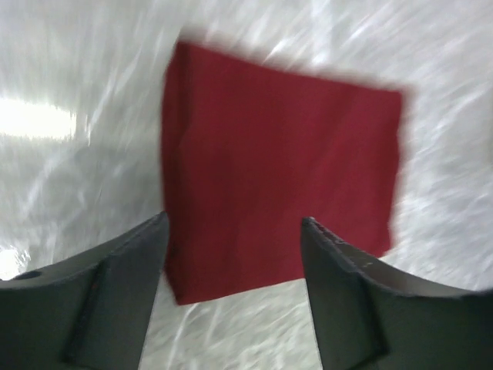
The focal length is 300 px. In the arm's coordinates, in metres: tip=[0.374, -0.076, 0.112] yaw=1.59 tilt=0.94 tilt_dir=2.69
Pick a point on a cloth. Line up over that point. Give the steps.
Cloth: pixel (269, 148)
Going straight down, the gripper lands at: (168, 199)
Error right in the picture ~ 0.095 m
Error up in the picture ~ 0.043 m
Picture right, in the arm's axes = (cos(yaw), sin(yaw)) = (cos(1.59), sin(1.59)) = (-0.019, 1.000)
Picture up, in the arm's axes = (-sin(yaw), cos(yaw)) = (-1.000, -0.019)
Move = error right * picture right + error up * picture up = 0.095 * (-0.019, 1.000) + 0.043 * (-1.000, -0.019) = (-0.045, 0.094) m
Goal = tip + move = (0.374, -0.076) + (-0.045, 0.094) = (0.329, 0.018) m
Distance to move = sqrt((-0.045)**2 + 0.094**2) = 0.104 m
Lined up before the move (within 0.02 m)? 0.104 >= 0.02, so no
